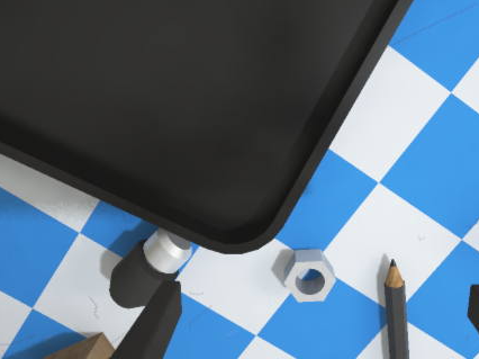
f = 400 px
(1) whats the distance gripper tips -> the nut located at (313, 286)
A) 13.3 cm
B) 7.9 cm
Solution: B
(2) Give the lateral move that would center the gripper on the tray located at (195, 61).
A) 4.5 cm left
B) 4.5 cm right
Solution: A
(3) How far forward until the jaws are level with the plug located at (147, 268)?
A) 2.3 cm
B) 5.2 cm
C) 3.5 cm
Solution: B
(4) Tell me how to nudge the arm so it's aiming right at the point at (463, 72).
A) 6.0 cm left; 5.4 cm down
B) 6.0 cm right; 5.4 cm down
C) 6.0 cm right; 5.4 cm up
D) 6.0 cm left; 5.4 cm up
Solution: C
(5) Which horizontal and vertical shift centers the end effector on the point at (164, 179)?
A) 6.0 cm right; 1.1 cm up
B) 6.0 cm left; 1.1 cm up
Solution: B
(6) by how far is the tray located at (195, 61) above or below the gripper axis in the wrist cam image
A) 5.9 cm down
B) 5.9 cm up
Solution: B
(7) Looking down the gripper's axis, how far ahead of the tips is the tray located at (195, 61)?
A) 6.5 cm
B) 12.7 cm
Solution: A
